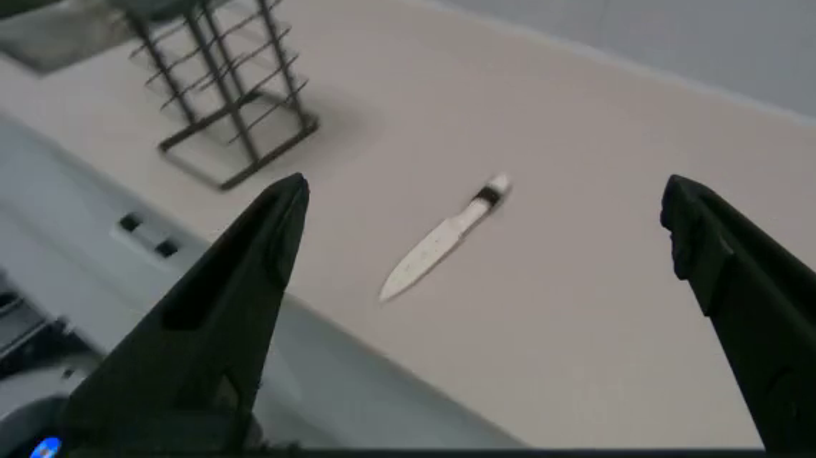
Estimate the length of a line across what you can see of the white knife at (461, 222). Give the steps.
Actual size: about 17.9 cm
Edge pixels: (379, 297), (509, 180)
Size in pixels = sqrt((509 - 379)^2 + (297 - 180)^2) = 175 px
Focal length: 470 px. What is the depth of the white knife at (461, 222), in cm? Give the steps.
Distance from the camera = focal length * actual size / size in pixels = 470 * 17.9 / 175 = 48.1 cm
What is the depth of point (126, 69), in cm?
63.4
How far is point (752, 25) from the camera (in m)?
0.599
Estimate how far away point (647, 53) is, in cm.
69.0
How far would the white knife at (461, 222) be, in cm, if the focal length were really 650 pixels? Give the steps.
Distance from the camera = focal length * actual size / size in pixels = 650 * 17.9 / 175 = 66.5 cm
